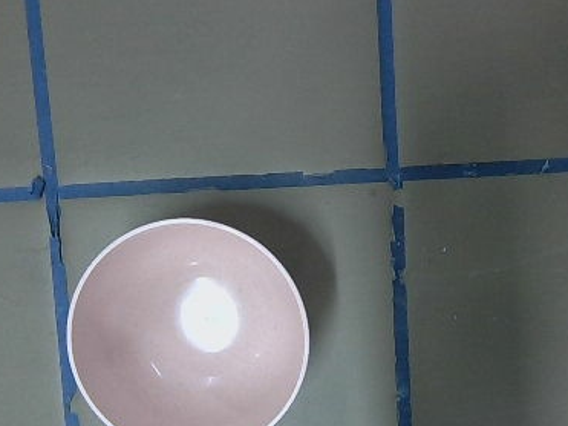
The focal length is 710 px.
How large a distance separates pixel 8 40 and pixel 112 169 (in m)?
0.111

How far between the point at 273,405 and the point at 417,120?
0.709 ft

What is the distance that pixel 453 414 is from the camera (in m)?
0.493

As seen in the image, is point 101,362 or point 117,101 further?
point 117,101

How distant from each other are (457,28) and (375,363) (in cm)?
23.9

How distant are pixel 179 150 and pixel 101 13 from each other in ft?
0.349

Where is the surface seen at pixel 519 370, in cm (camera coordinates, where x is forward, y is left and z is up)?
(48.8, -16.7, -11.1)

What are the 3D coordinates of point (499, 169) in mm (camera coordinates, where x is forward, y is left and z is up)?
(484, -149, 30)

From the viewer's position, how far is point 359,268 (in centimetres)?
49.4

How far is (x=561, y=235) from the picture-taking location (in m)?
0.482

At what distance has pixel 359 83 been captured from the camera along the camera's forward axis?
0.488m

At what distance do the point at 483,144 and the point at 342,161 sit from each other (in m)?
0.098

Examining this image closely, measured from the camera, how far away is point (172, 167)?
50.1cm

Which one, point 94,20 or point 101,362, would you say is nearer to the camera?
point 101,362

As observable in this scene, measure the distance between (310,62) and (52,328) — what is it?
0.262 m

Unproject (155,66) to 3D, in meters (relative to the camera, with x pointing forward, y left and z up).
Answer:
(0.499, 0.088, 0.100)

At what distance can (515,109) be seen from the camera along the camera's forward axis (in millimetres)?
481

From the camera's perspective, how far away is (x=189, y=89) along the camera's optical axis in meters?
0.498

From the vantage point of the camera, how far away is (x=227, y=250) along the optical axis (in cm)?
48.1

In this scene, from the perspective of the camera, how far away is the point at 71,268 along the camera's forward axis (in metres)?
0.510
